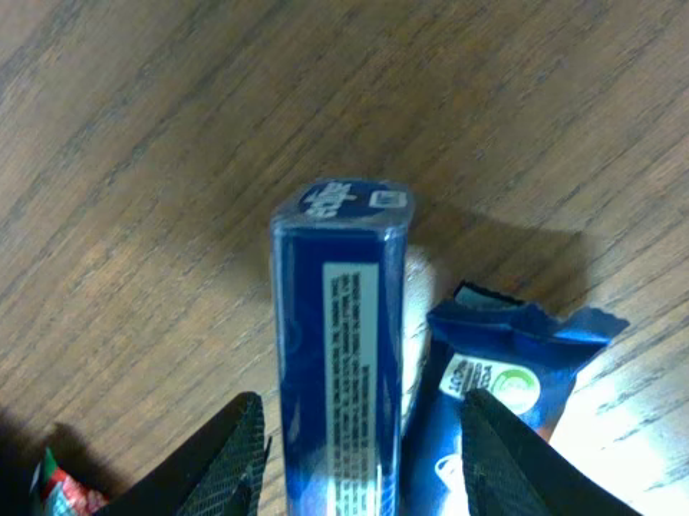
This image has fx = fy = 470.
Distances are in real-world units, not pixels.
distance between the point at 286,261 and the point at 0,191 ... 3.8 in
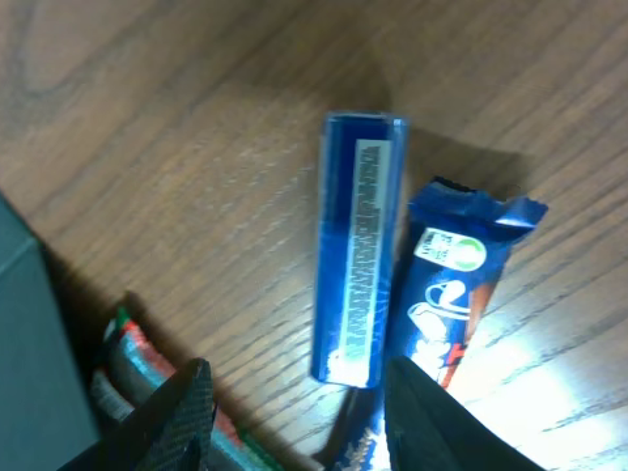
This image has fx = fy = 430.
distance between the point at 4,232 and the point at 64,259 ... 1.1 in
